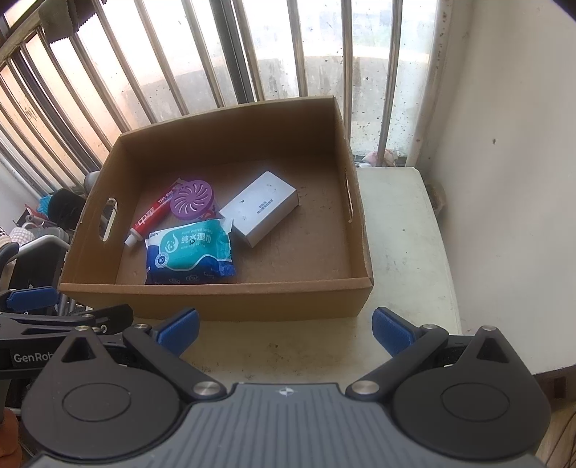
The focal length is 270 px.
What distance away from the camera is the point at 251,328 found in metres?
0.288

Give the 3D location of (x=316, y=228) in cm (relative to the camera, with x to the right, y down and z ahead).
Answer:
(3.7, -0.7, 34.7)

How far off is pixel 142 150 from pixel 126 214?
4.17 inches

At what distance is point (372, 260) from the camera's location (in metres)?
0.327

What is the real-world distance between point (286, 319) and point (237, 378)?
0.286 ft

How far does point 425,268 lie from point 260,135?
29.7cm

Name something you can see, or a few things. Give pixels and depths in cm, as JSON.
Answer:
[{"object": "white table", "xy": [405, 230], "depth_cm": 34.9}]

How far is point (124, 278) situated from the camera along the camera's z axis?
1.072ft

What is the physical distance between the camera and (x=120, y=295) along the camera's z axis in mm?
230

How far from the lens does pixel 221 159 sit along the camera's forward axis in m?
0.405

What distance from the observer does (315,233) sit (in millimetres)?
344

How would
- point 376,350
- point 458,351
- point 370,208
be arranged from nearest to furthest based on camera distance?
point 458,351 → point 376,350 → point 370,208

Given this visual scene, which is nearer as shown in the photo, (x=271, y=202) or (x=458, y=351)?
(x=458, y=351)

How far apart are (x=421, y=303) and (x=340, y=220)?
15.2 cm

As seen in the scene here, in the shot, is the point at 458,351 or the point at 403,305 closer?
the point at 458,351

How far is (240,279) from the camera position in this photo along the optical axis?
31.6 cm

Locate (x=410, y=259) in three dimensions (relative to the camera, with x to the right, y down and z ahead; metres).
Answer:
(0.161, 0.033, 0.327)

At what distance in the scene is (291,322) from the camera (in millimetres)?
290
